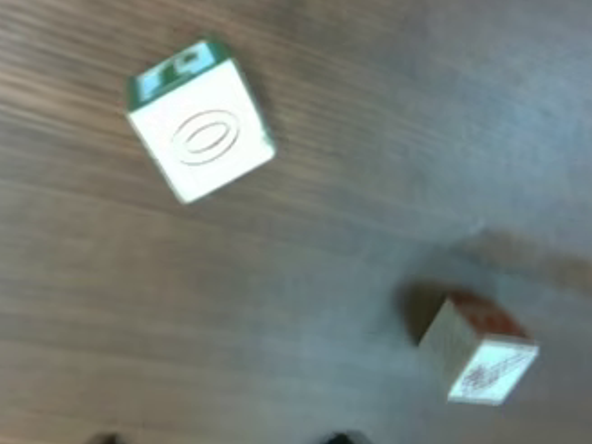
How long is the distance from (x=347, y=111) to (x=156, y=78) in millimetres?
65

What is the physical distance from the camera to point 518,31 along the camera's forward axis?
0.655 feet

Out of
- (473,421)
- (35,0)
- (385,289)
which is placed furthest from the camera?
(473,421)

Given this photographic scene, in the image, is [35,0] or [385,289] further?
[385,289]

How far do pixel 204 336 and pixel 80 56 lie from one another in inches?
4.52

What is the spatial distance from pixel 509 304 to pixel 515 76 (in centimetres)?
10.4

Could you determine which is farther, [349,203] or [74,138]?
[349,203]

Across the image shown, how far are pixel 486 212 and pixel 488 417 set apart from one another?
12.7 cm

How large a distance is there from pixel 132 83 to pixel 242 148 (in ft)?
0.130

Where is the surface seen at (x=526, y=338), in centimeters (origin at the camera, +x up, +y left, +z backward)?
(-4.7, -9.1, -24.1)

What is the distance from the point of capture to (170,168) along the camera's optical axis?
0.509ft

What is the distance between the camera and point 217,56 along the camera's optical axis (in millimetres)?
152

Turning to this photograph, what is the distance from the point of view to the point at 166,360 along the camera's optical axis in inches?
8.95

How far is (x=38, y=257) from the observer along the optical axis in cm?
19.0

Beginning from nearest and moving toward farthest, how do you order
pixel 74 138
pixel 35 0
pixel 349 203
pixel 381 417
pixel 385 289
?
pixel 35 0
pixel 74 138
pixel 349 203
pixel 385 289
pixel 381 417

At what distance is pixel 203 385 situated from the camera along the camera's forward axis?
0.239 m

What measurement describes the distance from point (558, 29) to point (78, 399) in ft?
0.720

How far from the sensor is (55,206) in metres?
0.183

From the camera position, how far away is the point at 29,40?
0.157 metres

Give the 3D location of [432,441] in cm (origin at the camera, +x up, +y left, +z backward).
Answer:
(-11.2, -6.9, -30.2)

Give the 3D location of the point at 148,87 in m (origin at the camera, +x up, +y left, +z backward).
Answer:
(0.036, 0.040, -0.156)

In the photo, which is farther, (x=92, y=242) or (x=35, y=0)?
(x=92, y=242)

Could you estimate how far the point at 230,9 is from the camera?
0.556 feet
